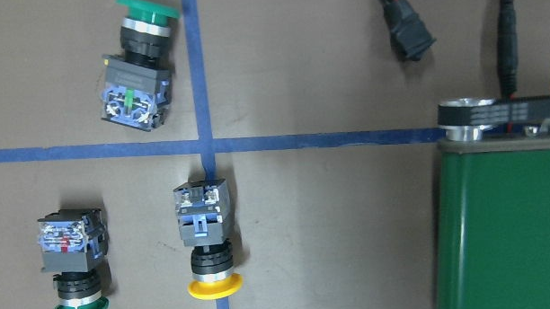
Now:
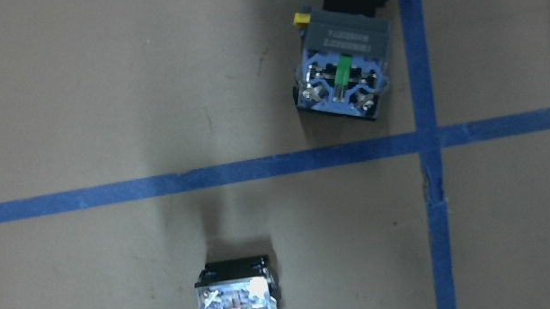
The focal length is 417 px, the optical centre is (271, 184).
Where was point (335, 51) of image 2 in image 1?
[123, 86]
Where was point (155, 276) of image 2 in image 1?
[27, 213]
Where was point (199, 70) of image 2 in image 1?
[58, 82]
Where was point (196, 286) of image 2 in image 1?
[39, 220]
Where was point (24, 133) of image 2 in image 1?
out of view
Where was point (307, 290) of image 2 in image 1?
[126, 236]
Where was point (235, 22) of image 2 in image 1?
[81, 54]
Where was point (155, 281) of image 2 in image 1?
[27, 217]
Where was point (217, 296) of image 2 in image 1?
[52, 228]
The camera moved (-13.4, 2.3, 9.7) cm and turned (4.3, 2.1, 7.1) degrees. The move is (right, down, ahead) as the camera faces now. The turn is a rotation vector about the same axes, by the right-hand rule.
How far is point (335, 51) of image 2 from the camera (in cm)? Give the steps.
Same point in image 1: (123, 86)
Lens distortion: small
With the camera's turn undone = (123, 86) rotated by (-4.3, -2.1, -7.1) degrees = (99, 137)
Parallax in x = 99 − 335 = -236 px
Pixels from centre = 99 − 271 = -172 px
Depth = (focal length × move right − pixels from centre × move ahead) ÷ parallax = (417 × (-13.4) − (-172) × 9.7) ÷ (-236) = (-5587.8 − (-1668.4)) ÷ (-236) = -3919.4 ÷ (-236) = 16.6 cm
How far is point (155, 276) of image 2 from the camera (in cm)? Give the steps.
Same point in image 1: (27, 213)
Lens distortion: small
With the camera's turn undone = (27, 213) rotated by (-4.3, -2.1, -7.1) degrees = (11, 278)
Parallax in x = 11 − 155 = -144 px
Pixels from centre = 11 − 271 = -260 px
Depth = (focal length × move right − pixels from centre × move ahead) ÷ parallax = (417 × (-13.4) − (-260) × 9.7) ÷ (-144) = (-5587.8 − (-2522)) ÷ (-144) = -3065.8 ÷ (-144) = 21.3 cm
